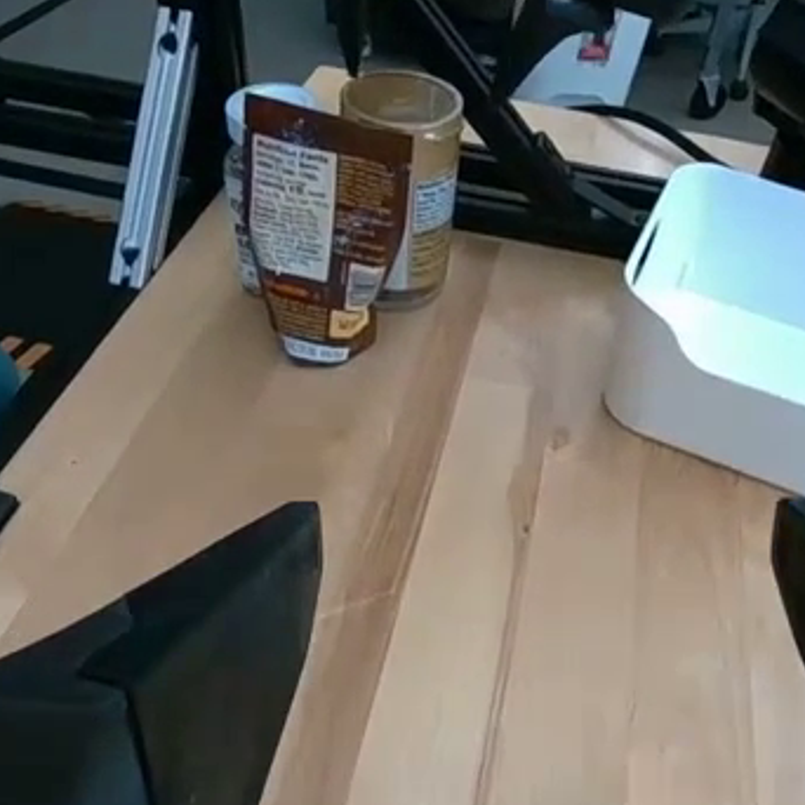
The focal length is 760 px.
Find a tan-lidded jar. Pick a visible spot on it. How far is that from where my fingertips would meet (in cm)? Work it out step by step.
Where the fingertips would meet: pixel (546, 532), depth ≈ 10.9 cm
Tan-lidded jar: pixel (403, 102), depth ≈ 37.0 cm
Forward = object depth - fingertip depth = 37.0 - 10.9 = 26.1 cm
Right of the fingertips ≈ -4.4 cm
Down from the fingertips ≈ -16.5 cm
Total distance = sqrt(forward^2 + right^2 + down^2) = sqrt(26.1^2 + (-4.4)^2 + (-16.5)^2) = 31.2 cm
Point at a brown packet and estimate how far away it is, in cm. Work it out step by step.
Position in the image: (323, 163)
Opposite edges: (328, 114), (328, 363)
Size in pixels = 363 - 114 = 249 px
Actual size ≈ 11.9 cm
Depth = focal length * actual size / size in pixels = 760 * 11.9 / 249 = 36.3 cm
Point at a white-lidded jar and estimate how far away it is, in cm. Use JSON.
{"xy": [288, 92], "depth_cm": 35.1}
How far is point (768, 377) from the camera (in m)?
0.412
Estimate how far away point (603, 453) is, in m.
0.368
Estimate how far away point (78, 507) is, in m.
0.320
